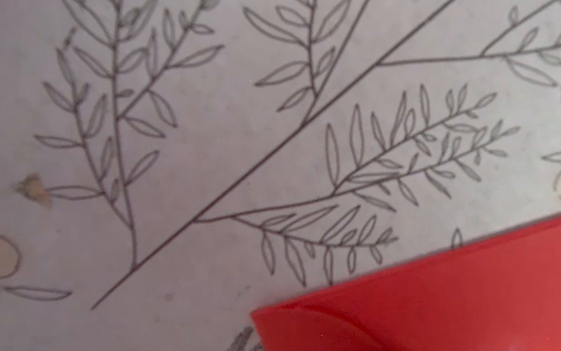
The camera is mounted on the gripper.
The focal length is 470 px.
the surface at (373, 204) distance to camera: 8.6 cm
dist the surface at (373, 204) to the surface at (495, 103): 2.8 cm
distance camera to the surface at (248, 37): 8.1 cm
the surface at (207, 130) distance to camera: 8.8 cm
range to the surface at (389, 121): 8.1 cm
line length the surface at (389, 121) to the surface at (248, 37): 2.7 cm
